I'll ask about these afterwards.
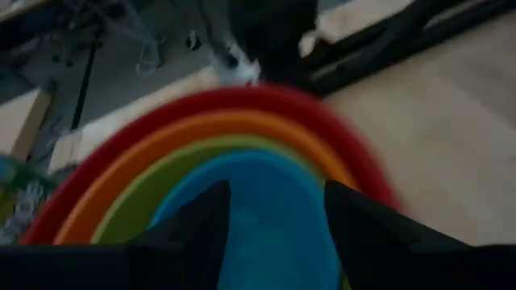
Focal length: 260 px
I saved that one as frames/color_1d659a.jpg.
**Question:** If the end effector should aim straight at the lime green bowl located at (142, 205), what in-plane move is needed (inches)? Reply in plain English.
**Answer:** 4.2 inches to the left and 2.4 inches down in the gripper's frame.

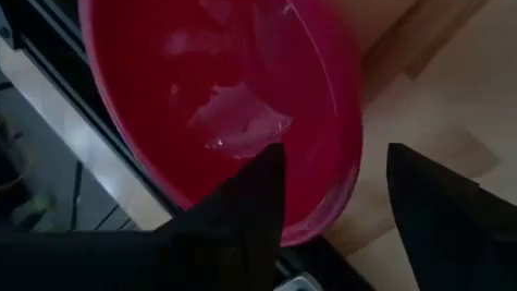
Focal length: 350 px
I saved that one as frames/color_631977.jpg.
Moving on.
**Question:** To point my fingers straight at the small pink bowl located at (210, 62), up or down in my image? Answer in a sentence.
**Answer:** Move up in the image.

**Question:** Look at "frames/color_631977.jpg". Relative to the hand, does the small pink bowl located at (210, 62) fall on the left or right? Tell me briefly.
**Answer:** Left, judging by the image.

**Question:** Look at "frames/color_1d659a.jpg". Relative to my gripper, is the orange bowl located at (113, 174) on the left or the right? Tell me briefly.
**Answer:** Left, as far as I can tell.

